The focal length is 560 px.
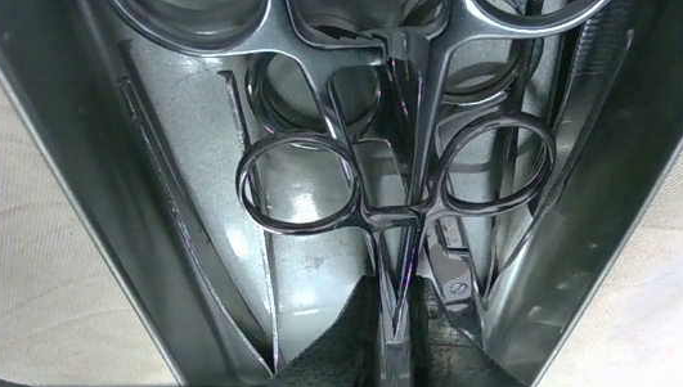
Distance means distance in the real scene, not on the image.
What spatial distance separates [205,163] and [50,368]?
3.50 inches

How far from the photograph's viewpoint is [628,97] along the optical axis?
0.319ft

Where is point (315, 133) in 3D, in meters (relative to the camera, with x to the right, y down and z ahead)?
(-0.004, -0.011, 0.103)

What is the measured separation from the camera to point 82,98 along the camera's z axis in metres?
0.095

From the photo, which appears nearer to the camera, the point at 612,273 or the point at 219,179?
the point at 219,179

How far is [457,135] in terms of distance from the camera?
105 millimetres

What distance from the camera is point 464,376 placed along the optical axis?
79 millimetres

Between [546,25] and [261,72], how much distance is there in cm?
4.8

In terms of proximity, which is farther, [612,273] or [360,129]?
[612,273]

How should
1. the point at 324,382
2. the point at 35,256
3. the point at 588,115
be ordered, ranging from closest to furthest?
the point at 324,382
the point at 588,115
the point at 35,256

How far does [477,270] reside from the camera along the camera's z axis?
5.54 inches

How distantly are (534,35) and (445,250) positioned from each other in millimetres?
63

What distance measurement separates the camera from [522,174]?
0.120m

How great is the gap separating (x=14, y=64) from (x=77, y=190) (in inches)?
0.89

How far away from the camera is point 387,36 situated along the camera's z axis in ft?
0.298

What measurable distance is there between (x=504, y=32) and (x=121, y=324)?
127 millimetres

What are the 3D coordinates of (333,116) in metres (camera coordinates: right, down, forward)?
(-0.001, -0.013, 0.098)

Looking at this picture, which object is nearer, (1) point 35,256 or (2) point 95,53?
(2) point 95,53

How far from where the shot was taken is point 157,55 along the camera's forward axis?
0.318 feet

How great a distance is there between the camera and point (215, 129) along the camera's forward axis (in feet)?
0.360

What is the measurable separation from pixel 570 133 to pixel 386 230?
1.70 inches

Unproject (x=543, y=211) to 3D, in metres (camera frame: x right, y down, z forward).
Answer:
(0.047, 0.004, 0.125)

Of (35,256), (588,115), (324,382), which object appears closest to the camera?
(324,382)
